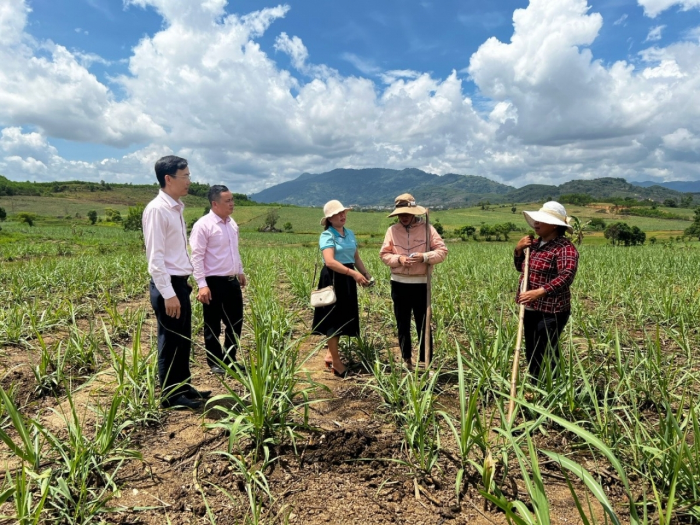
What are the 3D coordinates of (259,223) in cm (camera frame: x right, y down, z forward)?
(-1621, -704, 6888)

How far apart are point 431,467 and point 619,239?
4520 cm

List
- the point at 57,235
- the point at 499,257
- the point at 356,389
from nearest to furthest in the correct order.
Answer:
the point at 356,389 → the point at 499,257 → the point at 57,235

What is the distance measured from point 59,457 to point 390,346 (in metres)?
3.19

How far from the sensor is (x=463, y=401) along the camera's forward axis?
6.75ft

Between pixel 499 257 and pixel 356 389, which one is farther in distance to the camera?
pixel 499 257

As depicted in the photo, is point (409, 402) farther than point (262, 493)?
Yes

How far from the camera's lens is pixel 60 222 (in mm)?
51281

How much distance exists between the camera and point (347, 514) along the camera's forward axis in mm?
1882

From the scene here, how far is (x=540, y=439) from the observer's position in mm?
2551

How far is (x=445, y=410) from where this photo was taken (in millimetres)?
2895

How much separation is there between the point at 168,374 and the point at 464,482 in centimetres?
216

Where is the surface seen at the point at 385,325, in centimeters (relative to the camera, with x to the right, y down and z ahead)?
(50, 87, 535)

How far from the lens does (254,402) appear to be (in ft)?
7.38

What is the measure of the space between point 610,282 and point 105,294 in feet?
29.3

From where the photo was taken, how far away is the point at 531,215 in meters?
3.01

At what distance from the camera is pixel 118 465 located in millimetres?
2029

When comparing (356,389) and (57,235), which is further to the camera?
(57,235)

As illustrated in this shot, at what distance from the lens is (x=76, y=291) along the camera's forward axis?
21.3ft

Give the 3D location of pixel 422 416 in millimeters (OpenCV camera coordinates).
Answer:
(419, 894, 2240)

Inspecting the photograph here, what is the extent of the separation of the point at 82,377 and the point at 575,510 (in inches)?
144

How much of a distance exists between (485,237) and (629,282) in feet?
146

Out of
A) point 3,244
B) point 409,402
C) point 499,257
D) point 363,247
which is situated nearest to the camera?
point 409,402
